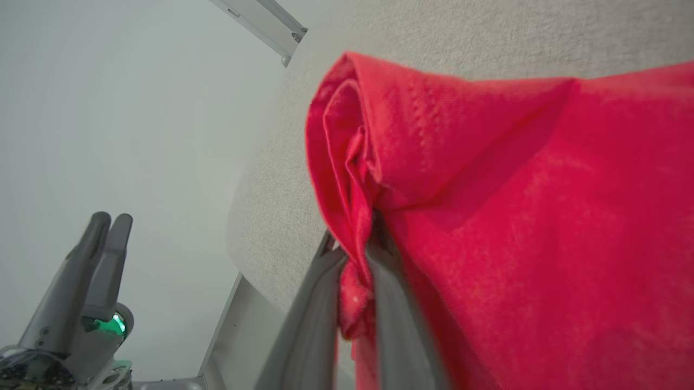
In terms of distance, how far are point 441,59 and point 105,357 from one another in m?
0.322

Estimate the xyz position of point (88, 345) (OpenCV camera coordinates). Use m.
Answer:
(-0.170, 0.101, 0.167)

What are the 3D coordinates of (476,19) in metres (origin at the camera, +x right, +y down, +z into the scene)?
(0.090, -0.119, 0.178)

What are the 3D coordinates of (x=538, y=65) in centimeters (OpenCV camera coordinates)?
(10.1, -6.6, 13.5)

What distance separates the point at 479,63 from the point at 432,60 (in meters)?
0.041

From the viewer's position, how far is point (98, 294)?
0.605 ft

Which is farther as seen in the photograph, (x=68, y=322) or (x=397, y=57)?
(x=397, y=57)

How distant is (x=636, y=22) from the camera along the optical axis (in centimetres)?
10.8

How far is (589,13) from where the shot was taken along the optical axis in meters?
0.124

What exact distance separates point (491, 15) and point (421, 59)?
53mm

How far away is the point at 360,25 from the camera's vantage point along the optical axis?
31.3cm

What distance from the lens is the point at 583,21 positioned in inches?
4.93

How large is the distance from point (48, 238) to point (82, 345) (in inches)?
22.16

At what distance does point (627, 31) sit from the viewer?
11.0 cm

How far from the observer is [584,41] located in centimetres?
12.2

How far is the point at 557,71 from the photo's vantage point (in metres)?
0.127

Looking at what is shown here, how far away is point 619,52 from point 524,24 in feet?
0.184

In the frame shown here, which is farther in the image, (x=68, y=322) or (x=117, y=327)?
(x=117, y=327)

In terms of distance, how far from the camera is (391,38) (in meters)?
0.251
